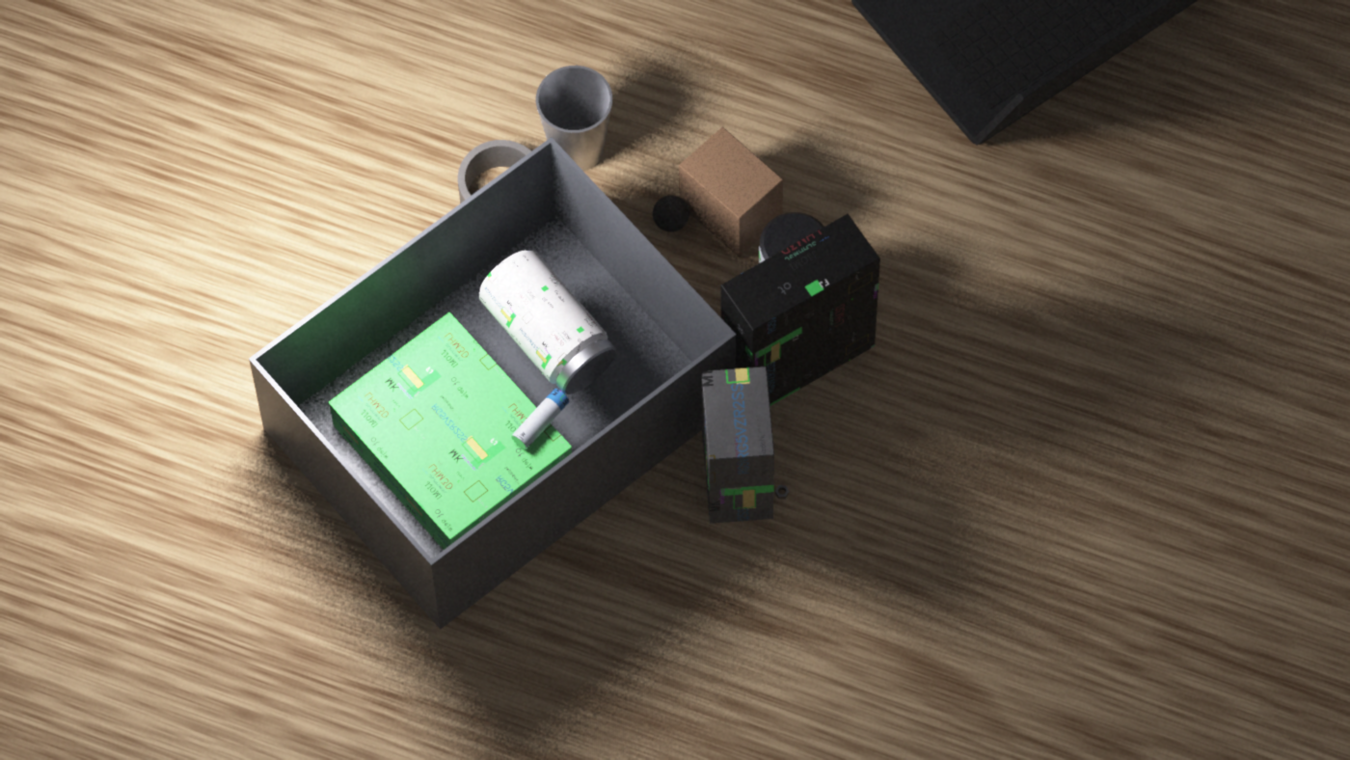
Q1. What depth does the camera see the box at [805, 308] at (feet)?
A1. 16.2

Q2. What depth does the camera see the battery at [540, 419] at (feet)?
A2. 16.4

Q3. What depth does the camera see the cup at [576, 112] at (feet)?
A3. 17.1

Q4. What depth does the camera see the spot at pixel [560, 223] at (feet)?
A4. 17.0

